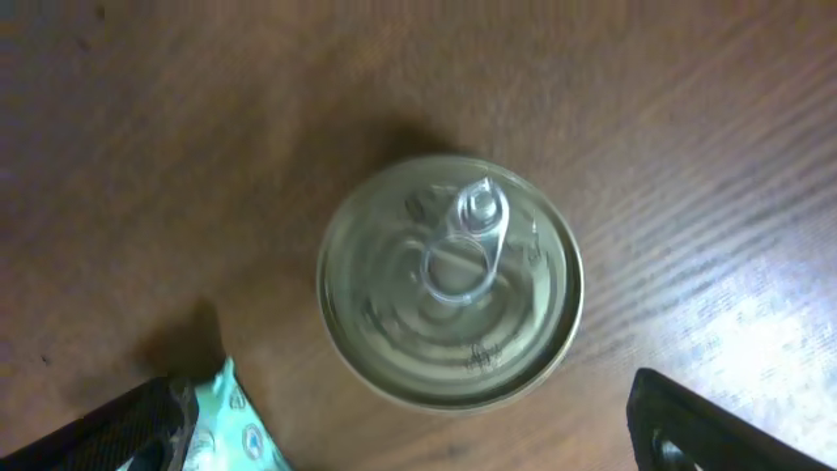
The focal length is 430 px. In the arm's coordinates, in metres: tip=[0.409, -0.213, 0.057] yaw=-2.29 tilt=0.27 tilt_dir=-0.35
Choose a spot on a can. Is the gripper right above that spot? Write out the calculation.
Can: at (451, 276)
Going straight down, the gripper lands at: (425, 330)
Error right in the image: about 0.008 m
Error up in the image: about 0.017 m
Image right, in the arm's axes = (cos(yaw), sin(yaw)) = (cos(-2.29), sin(-2.29)) = (-0.659, -0.752)
Image up, in the arm's axes = (-sin(yaw), cos(yaw)) = (0.752, -0.659)
Move = error right * image right + error up * image up = 0.008 * (-0.659, -0.752) + 0.017 * (0.752, -0.659) = (0.008, -0.017) m
New position = tip + move = (0.409, -0.213) + (0.008, -0.017) = (0.417, -0.230) m
Length of the move = sqrt(0.008^2 + (-0.017)^2) = 0.019 m
Lined up (within 0.02 m)? 0.019 < 0.02, so yes
